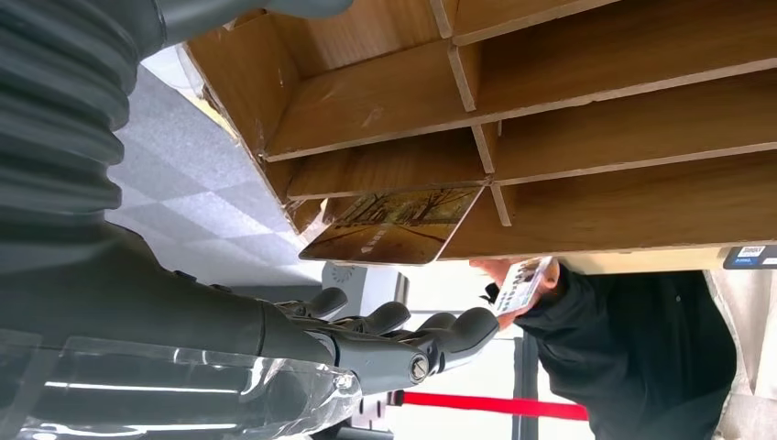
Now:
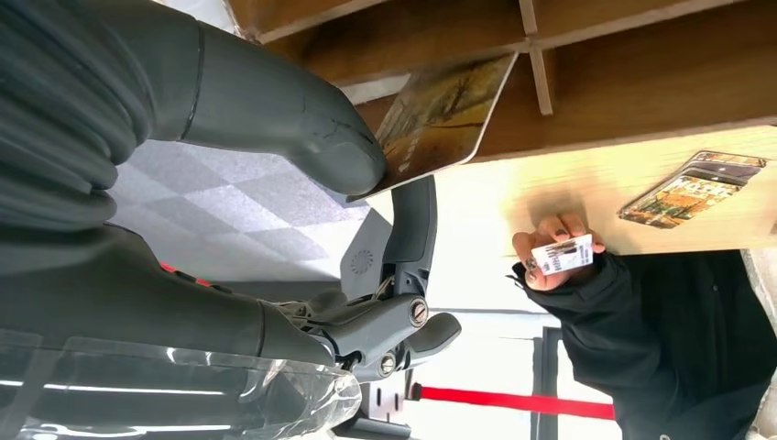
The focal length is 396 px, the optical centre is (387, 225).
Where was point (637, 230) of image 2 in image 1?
[598, 255]
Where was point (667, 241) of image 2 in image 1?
[628, 263]
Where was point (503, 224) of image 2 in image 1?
hidden
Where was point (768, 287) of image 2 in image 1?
[725, 297]
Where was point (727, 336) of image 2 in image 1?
[685, 346]
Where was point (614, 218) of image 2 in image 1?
hidden
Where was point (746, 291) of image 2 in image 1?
[706, 301]
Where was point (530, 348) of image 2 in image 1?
[512, 347]
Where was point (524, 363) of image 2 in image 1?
[506, 363]
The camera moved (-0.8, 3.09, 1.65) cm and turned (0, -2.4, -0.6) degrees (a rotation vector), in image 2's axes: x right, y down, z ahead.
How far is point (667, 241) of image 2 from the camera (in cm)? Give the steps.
Match in image 1: (628, 263)
Lens distortion: small
With the camera's turn undone = (628, 263) rotated by (0, 2.4, 0.6) degrees = (651, 267)
Disparity in y = 267 - 241 = 26 px
Pixels from centre = 267 - 225 = 42 px
Depth = (focal length * move down - pixels from centre * move ahead) / disparity = (396 * 3.09 - 42 * 1.65) / 26 = (1223.64 - 69.3) / 26 = 1154.34 / 26 = 44.4 cm
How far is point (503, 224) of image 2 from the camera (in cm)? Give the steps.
Match in image 1: hidden, so can't triangulate
Depth ~ 48.1 cm
